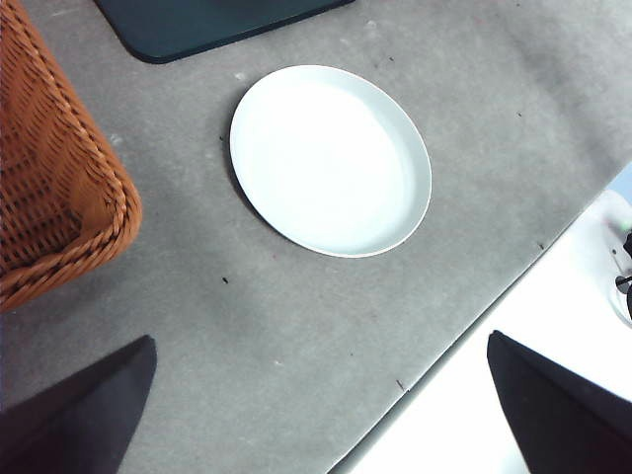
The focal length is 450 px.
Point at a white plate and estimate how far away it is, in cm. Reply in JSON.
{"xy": [332, 163], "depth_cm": 40.5}
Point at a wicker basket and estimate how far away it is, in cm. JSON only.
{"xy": [69, 197], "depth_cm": 30.3}
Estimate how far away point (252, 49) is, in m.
0.422
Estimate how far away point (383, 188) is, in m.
0.415
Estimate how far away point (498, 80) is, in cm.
53.3
